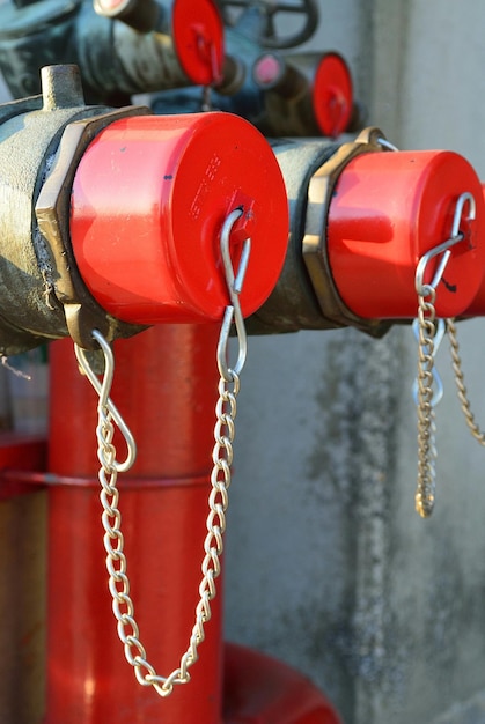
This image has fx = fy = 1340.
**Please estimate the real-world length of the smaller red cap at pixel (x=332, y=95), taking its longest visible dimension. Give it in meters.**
0.074 meters

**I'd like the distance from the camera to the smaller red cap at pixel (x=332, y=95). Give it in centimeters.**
118.0 centimeters

